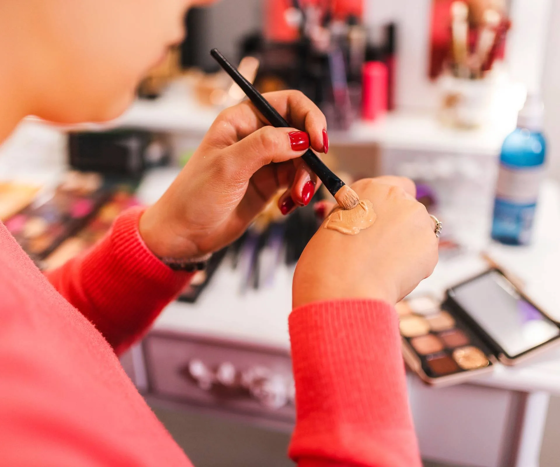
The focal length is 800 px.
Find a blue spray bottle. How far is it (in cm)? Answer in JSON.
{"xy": [519, 176], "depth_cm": 93.4}
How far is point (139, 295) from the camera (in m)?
0.741
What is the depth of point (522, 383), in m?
0.793
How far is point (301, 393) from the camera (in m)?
0.578
